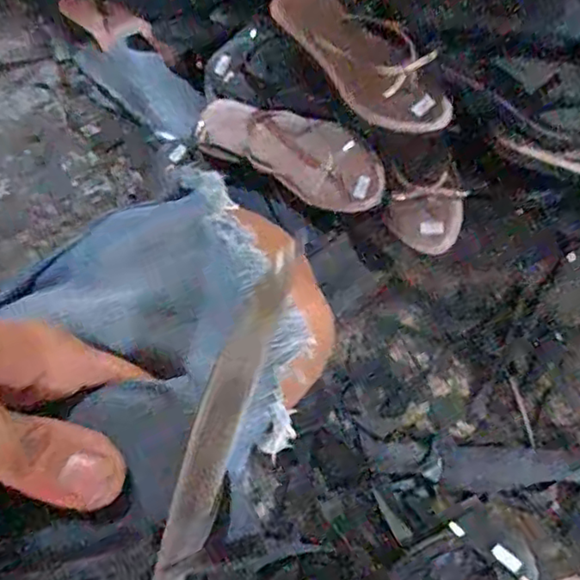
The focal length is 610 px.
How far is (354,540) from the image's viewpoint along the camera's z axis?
0.571 meters

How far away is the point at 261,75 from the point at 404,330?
343mm

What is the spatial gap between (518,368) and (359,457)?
0.199 m

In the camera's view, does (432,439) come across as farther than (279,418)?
Yes

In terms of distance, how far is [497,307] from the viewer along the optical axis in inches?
26.84

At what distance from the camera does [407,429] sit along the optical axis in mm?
628

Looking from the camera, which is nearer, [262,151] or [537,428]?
[537,428]

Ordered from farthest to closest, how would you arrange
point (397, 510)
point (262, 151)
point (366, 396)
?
point (262, 151), point (366, 396), point (397, 510)

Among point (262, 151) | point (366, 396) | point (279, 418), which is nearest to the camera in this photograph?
point (279, 418)

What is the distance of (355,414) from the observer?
63.4 centimetres

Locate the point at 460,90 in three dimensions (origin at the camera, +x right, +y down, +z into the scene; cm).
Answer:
(17.7, -20.7, 63.8)

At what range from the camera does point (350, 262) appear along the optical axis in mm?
692

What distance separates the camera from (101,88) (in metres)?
0.821

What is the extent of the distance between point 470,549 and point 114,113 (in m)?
0.658

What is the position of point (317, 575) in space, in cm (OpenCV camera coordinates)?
(2.5, 25.6, 55.7)

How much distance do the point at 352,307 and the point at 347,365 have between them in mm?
69

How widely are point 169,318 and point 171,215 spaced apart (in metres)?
0.054

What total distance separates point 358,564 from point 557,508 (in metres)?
0.201

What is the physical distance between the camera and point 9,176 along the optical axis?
0.754m

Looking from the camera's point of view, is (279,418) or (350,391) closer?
(279,418)

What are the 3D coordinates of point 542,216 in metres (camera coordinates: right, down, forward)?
(0.273, -0.080, 0.669)

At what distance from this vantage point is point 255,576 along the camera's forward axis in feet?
1.846

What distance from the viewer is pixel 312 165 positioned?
2.188 feet
